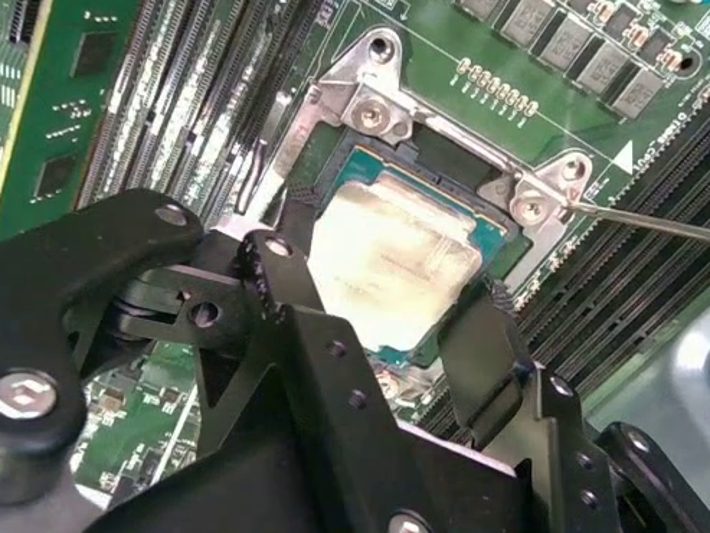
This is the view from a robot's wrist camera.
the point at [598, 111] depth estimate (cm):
13.6
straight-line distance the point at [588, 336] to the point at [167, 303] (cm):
12.5
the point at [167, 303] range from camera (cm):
9.7
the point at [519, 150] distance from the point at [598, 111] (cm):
2.0
